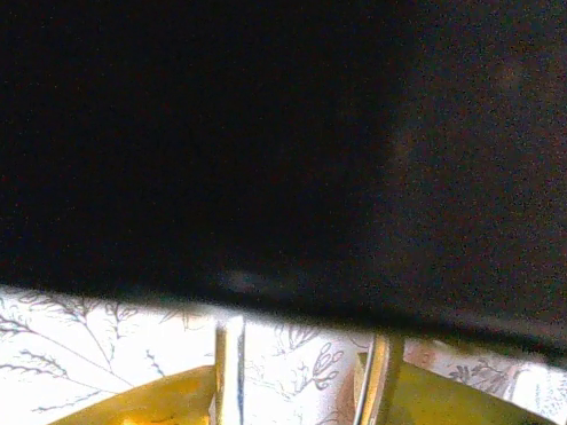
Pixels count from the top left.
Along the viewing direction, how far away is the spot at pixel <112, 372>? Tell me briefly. 4.8 inches.
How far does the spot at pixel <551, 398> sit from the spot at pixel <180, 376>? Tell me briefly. 16.8 inches
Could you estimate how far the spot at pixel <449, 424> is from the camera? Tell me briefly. The spot at pixel <449, 424> sits about 2.8 inches away.
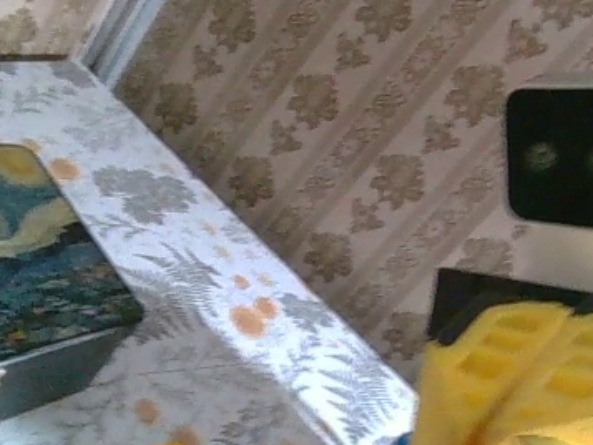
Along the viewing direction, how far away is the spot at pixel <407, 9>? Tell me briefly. 28.2 inches.
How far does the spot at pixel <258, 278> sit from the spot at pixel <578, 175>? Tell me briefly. 22.6 inches
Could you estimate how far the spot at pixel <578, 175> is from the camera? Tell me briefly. The spot at pixel <578, 175> sits about 7.0 inches away.
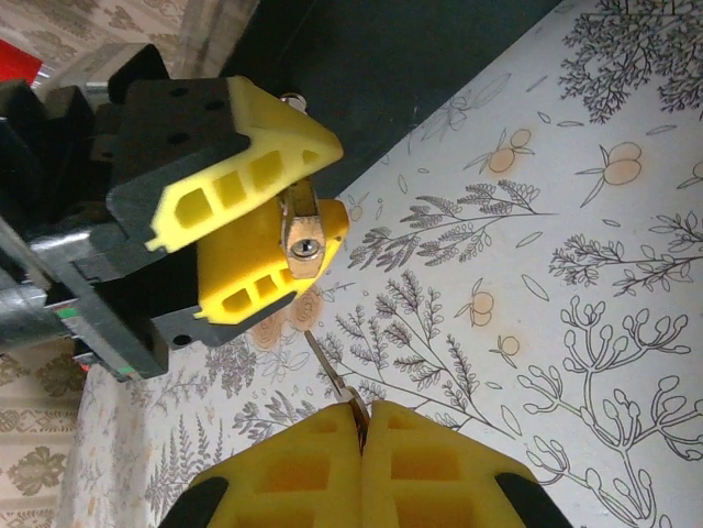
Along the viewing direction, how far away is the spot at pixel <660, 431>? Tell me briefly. 4.6 inches.
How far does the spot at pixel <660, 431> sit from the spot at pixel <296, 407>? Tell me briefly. 6.9 inches
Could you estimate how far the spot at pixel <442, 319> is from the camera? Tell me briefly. The spot at pixel <442, 319> sits about 7.2 inches away.
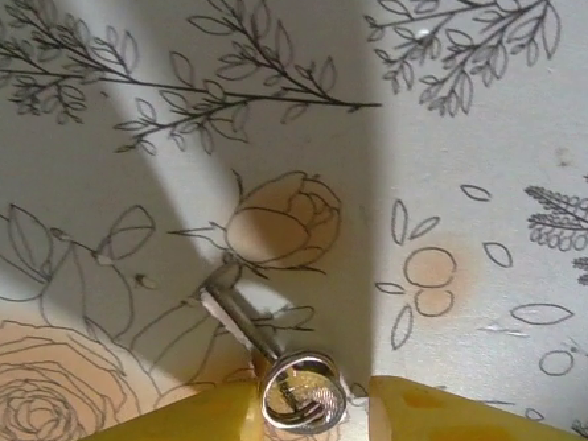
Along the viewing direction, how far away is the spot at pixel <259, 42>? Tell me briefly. 3.0 inches.
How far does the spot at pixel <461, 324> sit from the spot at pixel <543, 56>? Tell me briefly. 1.8 inches
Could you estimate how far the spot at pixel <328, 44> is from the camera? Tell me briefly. The spot at pixel <328, 44> sits about 3.0 inches away.
